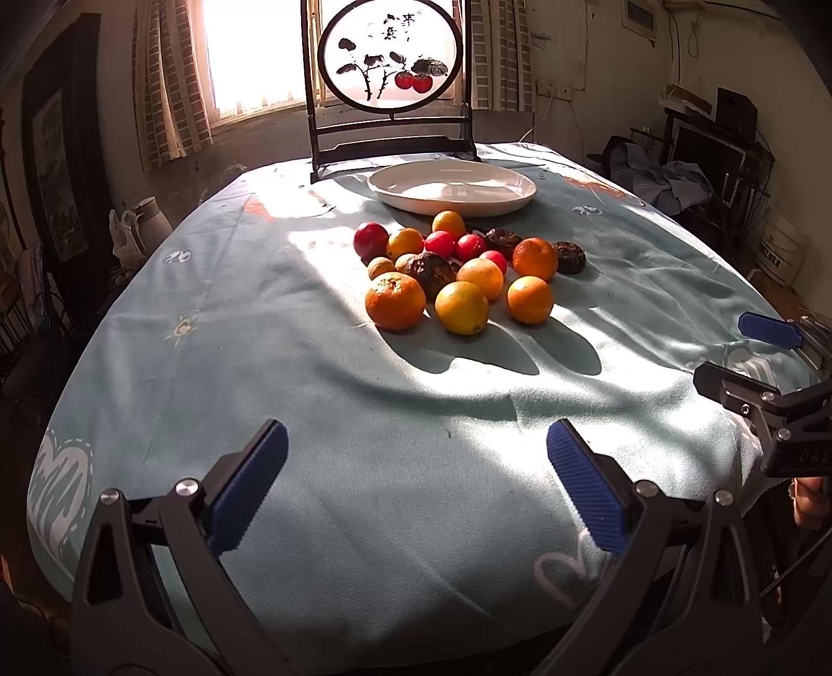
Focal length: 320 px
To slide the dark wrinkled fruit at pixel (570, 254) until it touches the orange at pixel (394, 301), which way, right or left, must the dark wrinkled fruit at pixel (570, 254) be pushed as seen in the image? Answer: left
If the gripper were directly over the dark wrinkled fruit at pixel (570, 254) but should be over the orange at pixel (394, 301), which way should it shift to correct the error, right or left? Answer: left
